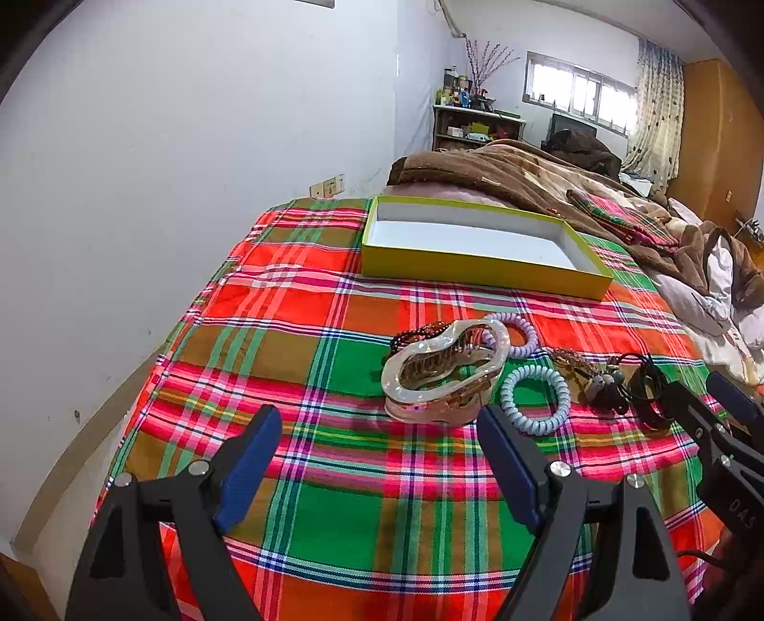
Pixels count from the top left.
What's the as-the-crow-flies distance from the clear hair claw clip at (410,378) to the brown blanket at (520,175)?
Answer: 73.5 cm
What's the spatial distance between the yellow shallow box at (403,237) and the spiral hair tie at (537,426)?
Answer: 26.2 cm
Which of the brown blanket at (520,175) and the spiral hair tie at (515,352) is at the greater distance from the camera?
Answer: the brown blanket
